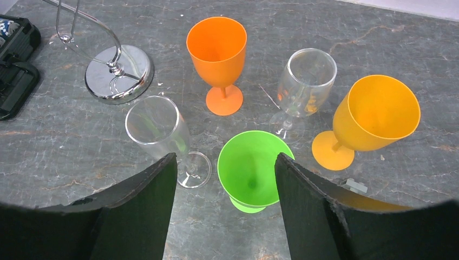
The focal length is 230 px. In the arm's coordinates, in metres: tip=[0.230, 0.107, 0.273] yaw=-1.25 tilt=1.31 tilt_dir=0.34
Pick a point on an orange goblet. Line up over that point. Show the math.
Orange goblet: at (217, 35)
Going straight down, the gripper lands at: (236, 204)
Gap right in the image: about -0.024 m
Gap up in the image: about 0.233 m
Image right, in the arm's axes = (cos(yaw), sin(yaw)) = (cos(-1.25), sin(-1.25)) = (0.315, -0.949)
Image up, in the arm's axes = (-sin(yaw), cos(yaw)) = (0.949, 0.315)
Move = gap right * image right + gap up * image up = -0.024 * (0.315, -0.949) + 0.233 * (0.949, 0.315) = (0.214, 0.096) m
Target = tip + move = (0.230, 0.107) + (0.214, 0.096) = (0.444, 0.203) m
Length of the move = sqrt(0.214^2 + 0.096^2) = 0.235 m
Lined up to begin with (within 0.02 m)? 0.235 >= 0.02, so no
